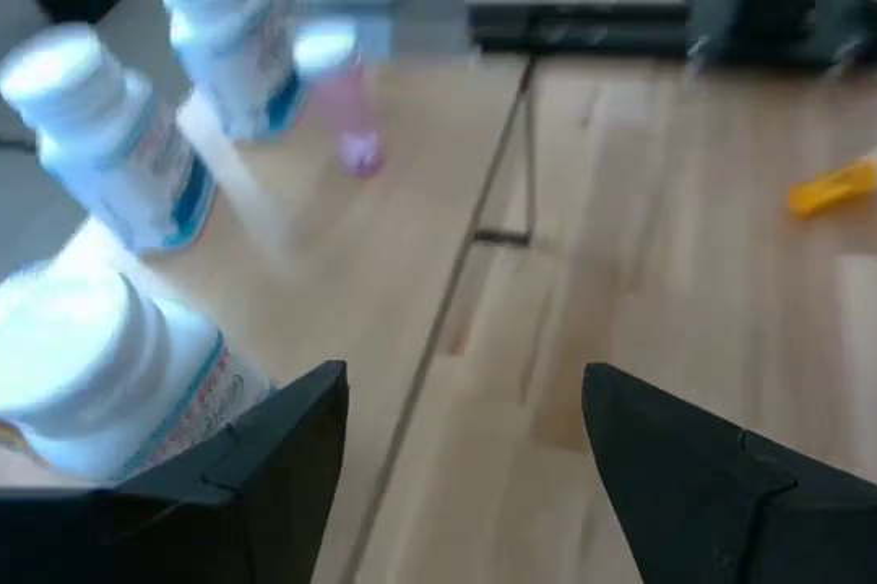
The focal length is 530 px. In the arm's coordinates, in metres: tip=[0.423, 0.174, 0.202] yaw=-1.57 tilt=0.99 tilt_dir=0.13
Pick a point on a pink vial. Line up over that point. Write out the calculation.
Pink vial: at (348, 112)
Spot straight below the gripper: (527, 562)
Error right in the picture ~ -0.053 m
Error up in the picture ~ 0.150 m
Picture right, in the arm's axes = (cos(yaw), sin(yaw)) = (cos(-1.57), sin(-1.57)) = (0.001, -1.000)
Picture up, in the arm's axes = (-sin(yaw), cos(yaw)) = (1.000, 0.001)
Move = error right * picture right + error up * picture up = -0.053 * (0.001, -1.000) + 0.150 * (1.000, 0.001) = (0.150, 0.053) m
Target = tip + move = (0.423, 0.174) + (0.150, 0.053) = (0.573, 0.227) m
Distance to move = sqrt(0.150**2 + 0.053**2) = 0.159 m
Lined up before moving (within 0.02 m)? 0.159 >= 0.02, so no
